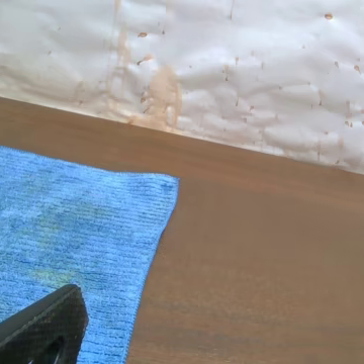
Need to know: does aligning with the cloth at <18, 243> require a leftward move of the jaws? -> yes
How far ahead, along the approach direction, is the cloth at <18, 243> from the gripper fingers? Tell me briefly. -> 17 cm from the fingertips.
